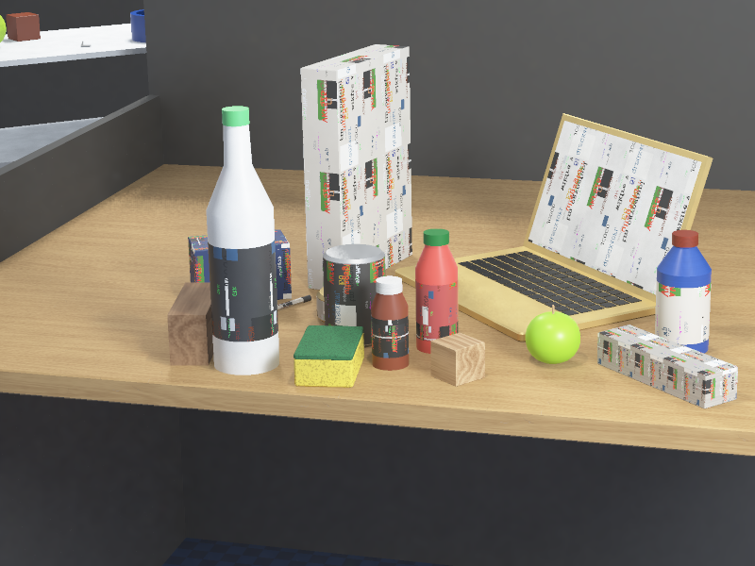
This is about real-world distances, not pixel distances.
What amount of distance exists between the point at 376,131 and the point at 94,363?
51.4cm

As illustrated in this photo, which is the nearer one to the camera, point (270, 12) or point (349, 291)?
point (349, 291)

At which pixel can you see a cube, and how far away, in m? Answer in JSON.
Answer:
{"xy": [458, 358], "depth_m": 1.892}

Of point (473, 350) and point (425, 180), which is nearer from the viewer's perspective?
point (473, 350)

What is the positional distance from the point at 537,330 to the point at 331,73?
0.451 metres

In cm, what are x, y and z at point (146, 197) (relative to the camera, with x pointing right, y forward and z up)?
(-37.0, 274.0, 13.7)

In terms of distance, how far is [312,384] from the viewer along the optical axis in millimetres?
1906

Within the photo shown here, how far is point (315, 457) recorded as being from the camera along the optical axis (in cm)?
305.2

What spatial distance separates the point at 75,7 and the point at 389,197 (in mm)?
3092

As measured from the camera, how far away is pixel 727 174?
2.707 metres

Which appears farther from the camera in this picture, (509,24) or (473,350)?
(509,24)

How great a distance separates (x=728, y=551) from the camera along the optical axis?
9.497ft

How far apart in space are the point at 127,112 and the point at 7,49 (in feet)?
1.230

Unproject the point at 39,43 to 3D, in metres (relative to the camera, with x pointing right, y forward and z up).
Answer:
(-0.613, 3.095, 0.434)

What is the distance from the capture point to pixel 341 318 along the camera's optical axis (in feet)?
6.619

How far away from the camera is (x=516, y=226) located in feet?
8.296

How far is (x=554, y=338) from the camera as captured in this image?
1.931 meters

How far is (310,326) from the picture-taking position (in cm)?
198.8
